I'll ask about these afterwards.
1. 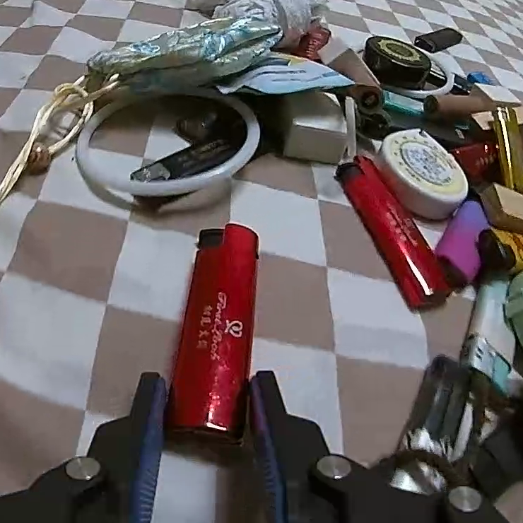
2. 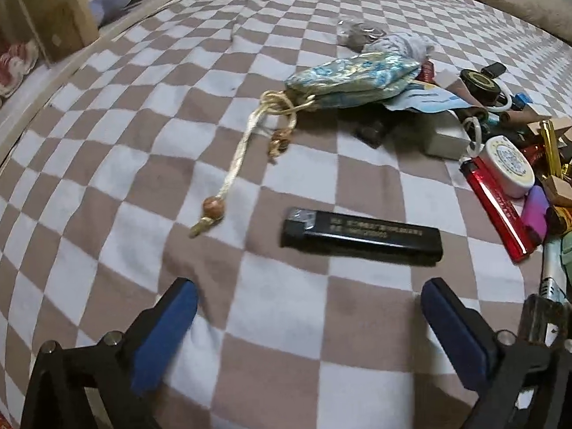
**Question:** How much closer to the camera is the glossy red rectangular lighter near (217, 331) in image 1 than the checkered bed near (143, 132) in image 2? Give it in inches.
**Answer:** 1.3 inches

